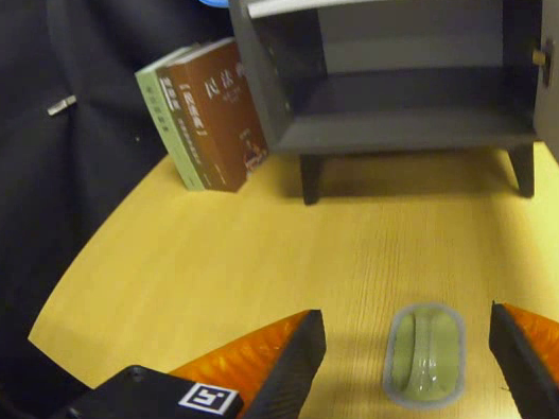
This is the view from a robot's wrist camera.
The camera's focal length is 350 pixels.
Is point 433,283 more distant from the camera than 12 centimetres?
yep
